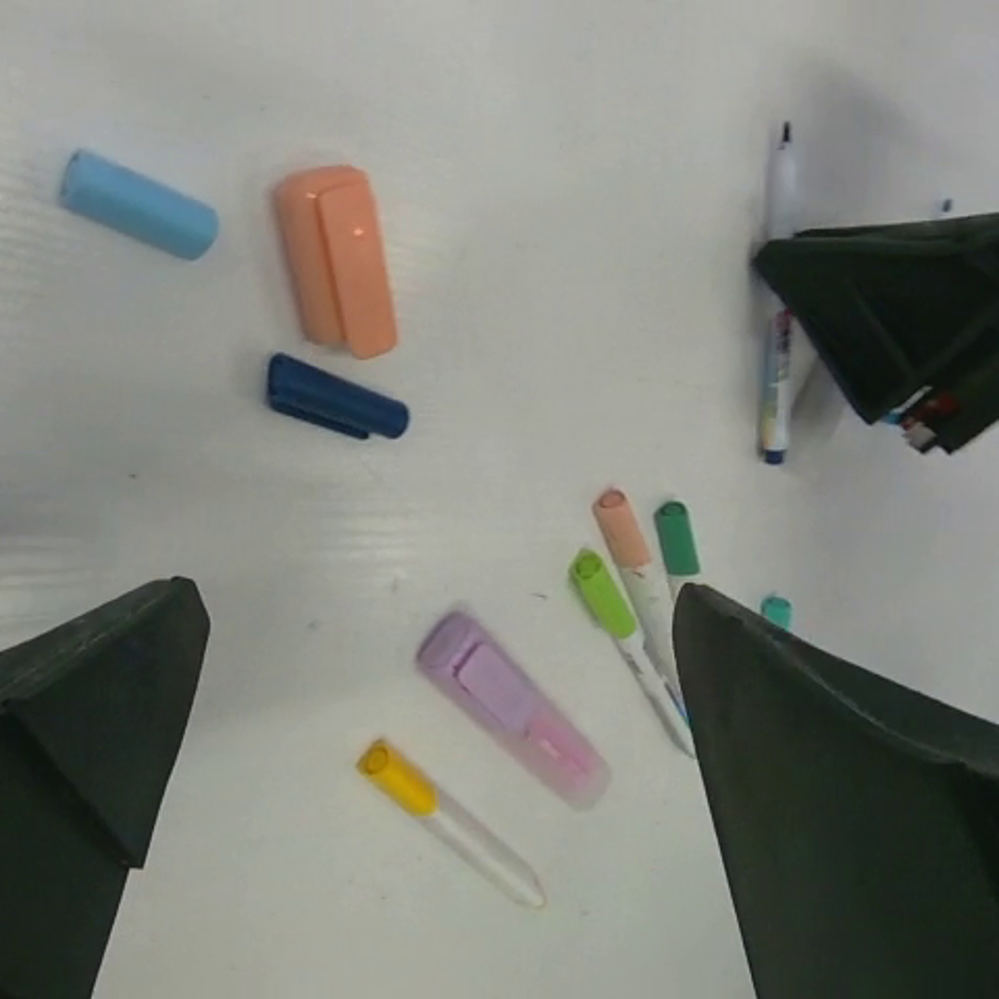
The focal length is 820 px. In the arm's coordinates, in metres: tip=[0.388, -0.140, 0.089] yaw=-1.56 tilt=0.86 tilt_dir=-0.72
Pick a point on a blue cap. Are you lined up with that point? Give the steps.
Blue cap: at (306, 394)
Spot straight below the gripper: (252, 495)
Error right in the image ≈ 0.012 m
Error up in the image ≈ 0.027 m
Image right, in the arm's axes = (cos(yaw), sin(yaw)) = (cos(-1.56), sin(-1.56)) = (0.011, -1.000)
Image up, in the arm's axes = (-sin(yaw), cos(yaw)) = (1.000, 0.011)
Move = error right × image right + error up × image up = 0.012 × (0.011, -1.000) + 0.027 × (1.000, 0.011) = (0.027, -0.012) m
Target = tip + move = (0.388, -0.140) + (0.027, -0.012) = (0.415, -0.152) m
Length of the move = √(0.027² + (-0.012)²) = 0.030 m
Lined up (within 0.02 m)? 0.030 ≥ 0.02, so no
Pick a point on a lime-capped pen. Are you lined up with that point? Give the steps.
Lime-capped pen: at (598, 587)
Spot straight below the gripper: (252, 495)
Error right in the image ≈ 0.125 m
Error up in the image ≈ -0.054 m
Image right, in the arm's axes = (cos(yaw), sin(yaw)) = (cos(-1.56), sin(-1.56)) = (0.011, -1.000)
Image up, in the arm's axes = (-sin(yaw), cos(yaw)) = (1.000, 0.011)
Move = error right × image right + error up × image up = 0.125 × (0.011, -1.000) + (-0.054) × (1.000, 0.011) = (-0.053, -0.126) m
Target = tip + move = (0.388, -0.140) + (-0.053, -0.126) = (0.335, -0.266) m
Length of the move = √((-0.053)² + (-0.126)²) = 0.137 m
Lined up (within 0.02 m)? 0.137 ≥ 0.02, so no
